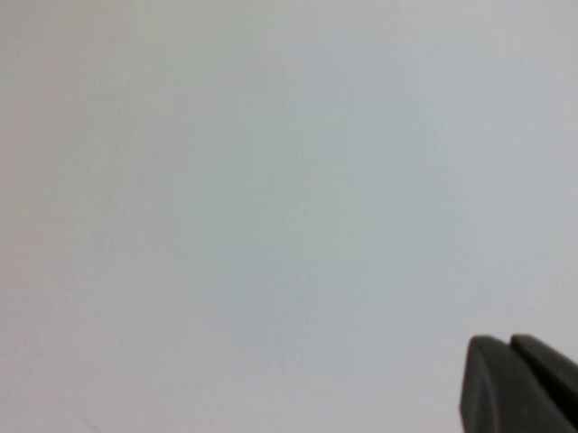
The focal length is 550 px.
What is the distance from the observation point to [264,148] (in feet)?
1.877

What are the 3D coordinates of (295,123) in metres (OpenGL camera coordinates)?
(0.009, 0.108, -0.561)

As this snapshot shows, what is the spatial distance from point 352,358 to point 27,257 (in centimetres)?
37.5

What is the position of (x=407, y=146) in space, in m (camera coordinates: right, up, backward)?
(0.121, 0.082, -0.547)

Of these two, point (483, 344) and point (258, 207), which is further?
point (258, 207)

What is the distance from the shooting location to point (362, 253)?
57.3 centimetres

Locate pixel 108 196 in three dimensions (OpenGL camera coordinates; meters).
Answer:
(-0.193, 0.035, -0.597)

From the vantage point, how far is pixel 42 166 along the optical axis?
59.3cm

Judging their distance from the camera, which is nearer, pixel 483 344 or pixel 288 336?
pixel 483 344

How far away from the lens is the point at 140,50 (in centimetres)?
55.9

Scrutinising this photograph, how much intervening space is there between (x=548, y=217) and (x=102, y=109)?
46.4 centimetres

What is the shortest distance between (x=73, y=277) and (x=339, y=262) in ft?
0.973

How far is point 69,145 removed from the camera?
1.930 ft

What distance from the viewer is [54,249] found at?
0.612 meters

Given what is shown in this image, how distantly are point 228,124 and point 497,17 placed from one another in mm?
276

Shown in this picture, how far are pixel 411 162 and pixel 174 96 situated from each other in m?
0.252

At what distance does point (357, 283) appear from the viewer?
1.892 ft

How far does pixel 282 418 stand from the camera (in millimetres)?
582

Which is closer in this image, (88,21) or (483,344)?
(483,344)

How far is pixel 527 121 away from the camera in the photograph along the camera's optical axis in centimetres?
52.6

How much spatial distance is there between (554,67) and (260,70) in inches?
10.89
